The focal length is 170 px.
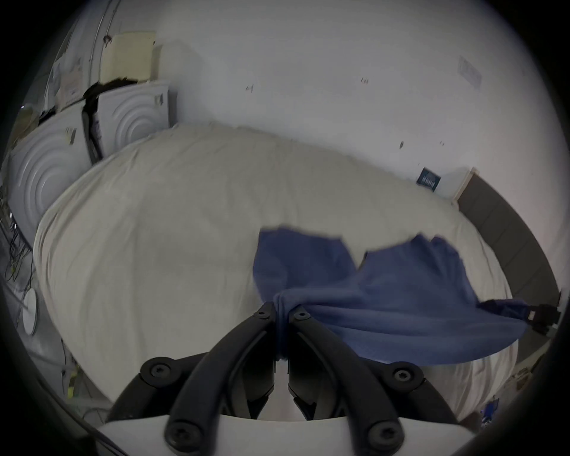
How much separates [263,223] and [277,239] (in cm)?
5.0

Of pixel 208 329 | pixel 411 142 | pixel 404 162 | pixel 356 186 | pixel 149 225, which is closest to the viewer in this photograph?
pixel 208 329

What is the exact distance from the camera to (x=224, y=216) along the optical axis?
0.996 feet

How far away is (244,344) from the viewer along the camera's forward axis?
0.060m

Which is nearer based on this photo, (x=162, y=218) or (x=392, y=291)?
(x=392, y=291)

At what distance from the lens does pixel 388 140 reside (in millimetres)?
801

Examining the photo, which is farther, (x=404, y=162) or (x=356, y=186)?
(x=404, y=162)

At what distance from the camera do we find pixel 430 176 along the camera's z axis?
0.833 meters

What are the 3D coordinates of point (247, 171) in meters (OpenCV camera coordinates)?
(-0.105, -0.157, 0.441)

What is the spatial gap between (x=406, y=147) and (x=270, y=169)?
907 millimetres

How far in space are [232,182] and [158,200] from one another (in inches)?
7.18

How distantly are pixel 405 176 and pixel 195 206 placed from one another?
1182 millimetres

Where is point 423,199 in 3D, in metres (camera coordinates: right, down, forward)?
(0.666, -0.141, 0.633)

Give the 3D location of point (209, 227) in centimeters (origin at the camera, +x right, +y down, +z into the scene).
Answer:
(-13.4, -0.2, 27.9)

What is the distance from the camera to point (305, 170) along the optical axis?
0.520 metres

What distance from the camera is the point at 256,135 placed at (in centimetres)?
76.2

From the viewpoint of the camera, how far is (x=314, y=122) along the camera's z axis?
85.9 cm

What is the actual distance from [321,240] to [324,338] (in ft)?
0.790

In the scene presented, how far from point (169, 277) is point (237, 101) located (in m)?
1.106

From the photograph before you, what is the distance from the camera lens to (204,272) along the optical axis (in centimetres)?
22.0

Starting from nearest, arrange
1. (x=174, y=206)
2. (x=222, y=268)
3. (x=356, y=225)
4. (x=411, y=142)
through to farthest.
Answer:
(x=222, y=268) < (x=174, y=206) < (x=356, y=225) < (x=411, y=142)

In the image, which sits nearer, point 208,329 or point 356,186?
point 208,329

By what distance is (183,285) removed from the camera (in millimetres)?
199
